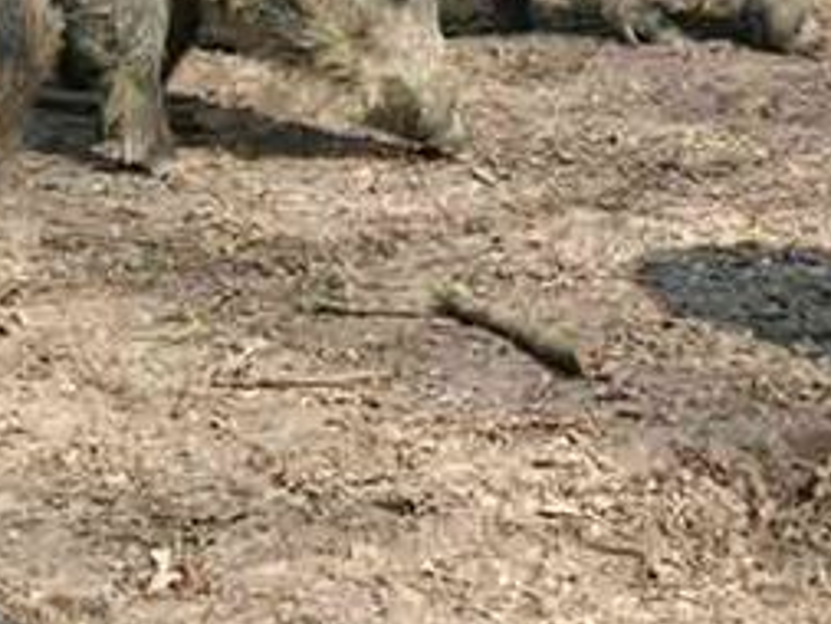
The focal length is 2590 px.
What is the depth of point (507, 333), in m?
5.430
